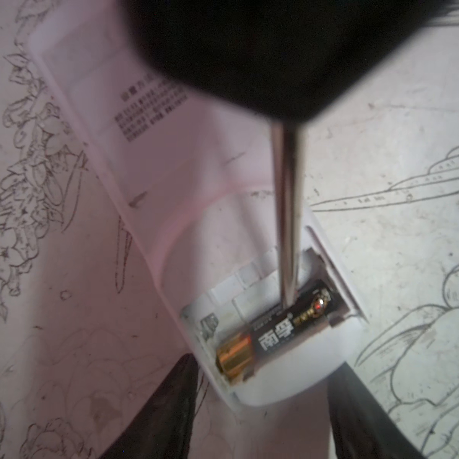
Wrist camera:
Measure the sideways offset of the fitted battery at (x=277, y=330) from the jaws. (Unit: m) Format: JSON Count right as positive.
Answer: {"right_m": 0.006}
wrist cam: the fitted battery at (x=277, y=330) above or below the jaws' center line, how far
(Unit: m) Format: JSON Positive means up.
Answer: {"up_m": 0.020}
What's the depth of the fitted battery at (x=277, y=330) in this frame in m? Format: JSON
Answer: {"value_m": 0.085}
